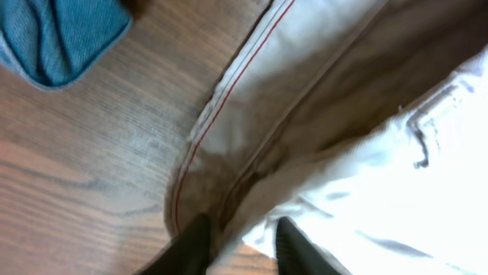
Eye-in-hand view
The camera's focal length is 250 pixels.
1. Before grasping the cloth near (58, 33), what lateral and vertical alignment move is needed?
2.6 inches to the left / 2.7 inches up
2. how much further does the gripper need to advance to be level with the cloth near (58, 33)
0.9 inches
